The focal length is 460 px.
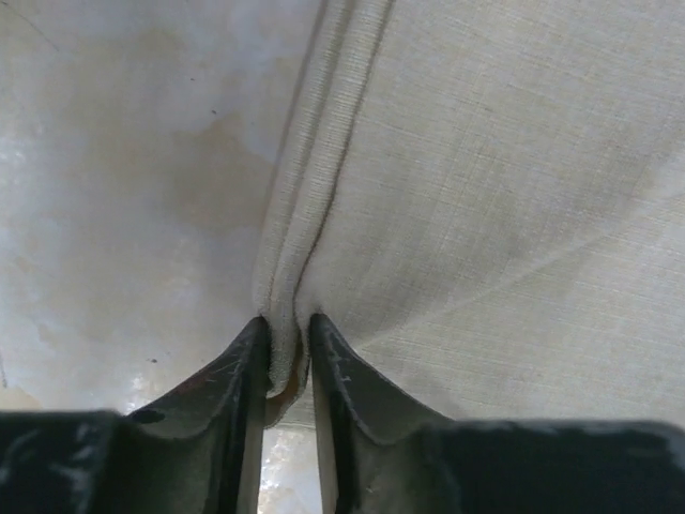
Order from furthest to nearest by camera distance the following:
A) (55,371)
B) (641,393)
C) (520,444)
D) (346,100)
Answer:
1. (641,393)
2. (55,371)
3. (346,100)
4. (520,444)

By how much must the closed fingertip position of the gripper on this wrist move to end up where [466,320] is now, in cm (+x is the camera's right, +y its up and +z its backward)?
(5.8, 0.0, -1.1)

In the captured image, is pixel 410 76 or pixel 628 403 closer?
pixel 410 76

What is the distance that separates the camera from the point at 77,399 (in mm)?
149

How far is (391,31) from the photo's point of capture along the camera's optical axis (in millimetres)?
121

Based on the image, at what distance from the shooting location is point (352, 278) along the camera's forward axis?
0.14 metres

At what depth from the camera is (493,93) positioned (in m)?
0.13

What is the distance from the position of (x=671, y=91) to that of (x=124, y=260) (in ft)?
0.55

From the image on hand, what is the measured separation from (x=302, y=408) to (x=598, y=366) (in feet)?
0.36

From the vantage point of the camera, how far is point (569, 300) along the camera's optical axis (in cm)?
16.2

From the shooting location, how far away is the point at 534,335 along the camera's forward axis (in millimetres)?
166

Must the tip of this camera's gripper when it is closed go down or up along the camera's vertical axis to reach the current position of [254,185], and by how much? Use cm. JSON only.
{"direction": "up", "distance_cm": 4.2}

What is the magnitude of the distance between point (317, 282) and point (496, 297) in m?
0.06

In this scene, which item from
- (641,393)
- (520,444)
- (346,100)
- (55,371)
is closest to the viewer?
(520,444)

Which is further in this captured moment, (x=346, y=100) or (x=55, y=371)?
(x=55, y=371)

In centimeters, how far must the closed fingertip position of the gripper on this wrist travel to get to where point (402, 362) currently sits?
4.2

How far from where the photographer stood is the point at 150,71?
0.12 metres

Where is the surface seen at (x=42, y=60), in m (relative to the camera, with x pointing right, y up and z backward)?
(-0.077, 0.051, -0.112)

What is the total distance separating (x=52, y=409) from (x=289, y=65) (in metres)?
0.14

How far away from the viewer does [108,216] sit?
0.423ft

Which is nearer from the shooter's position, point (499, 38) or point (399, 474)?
point (399, 474)

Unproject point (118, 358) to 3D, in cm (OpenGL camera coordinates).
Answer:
(-7.4, -3.3, -14.6)

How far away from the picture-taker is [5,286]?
0.431 feet

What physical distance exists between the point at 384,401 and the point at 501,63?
0.10 m

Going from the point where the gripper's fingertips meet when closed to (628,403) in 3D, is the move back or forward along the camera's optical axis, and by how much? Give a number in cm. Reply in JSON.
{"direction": "forward", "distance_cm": 3.5}

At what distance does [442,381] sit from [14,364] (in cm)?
14.5

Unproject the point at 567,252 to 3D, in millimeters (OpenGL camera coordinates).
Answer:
(72, 2, -154)
